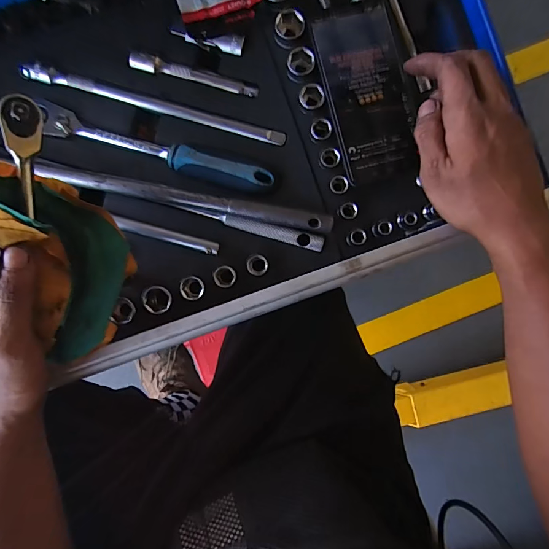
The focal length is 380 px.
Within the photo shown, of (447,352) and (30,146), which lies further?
(447,352)

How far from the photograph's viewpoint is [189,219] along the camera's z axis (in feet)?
1.167

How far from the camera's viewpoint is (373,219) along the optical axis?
356mm

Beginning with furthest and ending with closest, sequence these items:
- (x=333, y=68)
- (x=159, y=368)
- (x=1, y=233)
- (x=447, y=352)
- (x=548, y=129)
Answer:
(x=548, y=129), (x=447, y=352), (x=159, y=368), (x=333, y=68), (x=1, y=233)

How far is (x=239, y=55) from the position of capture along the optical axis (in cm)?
36.3

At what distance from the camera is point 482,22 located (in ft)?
1.151

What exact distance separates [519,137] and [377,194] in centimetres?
11.6

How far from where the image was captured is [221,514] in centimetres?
34.9

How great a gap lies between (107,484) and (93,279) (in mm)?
214

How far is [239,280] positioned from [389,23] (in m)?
0.281

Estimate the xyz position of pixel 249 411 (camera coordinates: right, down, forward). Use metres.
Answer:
(-0.028, 0.149, 0.407)

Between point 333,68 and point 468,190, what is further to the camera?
point 333,68

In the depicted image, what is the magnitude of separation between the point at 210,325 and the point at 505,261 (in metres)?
0.245

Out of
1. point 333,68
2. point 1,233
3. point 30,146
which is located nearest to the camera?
point 1,233

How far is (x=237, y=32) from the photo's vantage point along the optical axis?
360 mm

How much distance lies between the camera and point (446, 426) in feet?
3.509

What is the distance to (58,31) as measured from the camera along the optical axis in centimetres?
37.2

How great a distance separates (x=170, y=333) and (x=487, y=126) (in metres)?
0.298

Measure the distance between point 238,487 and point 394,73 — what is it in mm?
421

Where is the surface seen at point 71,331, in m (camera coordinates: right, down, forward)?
(-0.161, 0.045, 0.297)

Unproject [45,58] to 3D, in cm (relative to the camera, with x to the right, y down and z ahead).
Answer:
(-22.1, -20.9, 36.3)

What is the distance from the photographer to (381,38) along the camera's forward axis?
0.351 metres
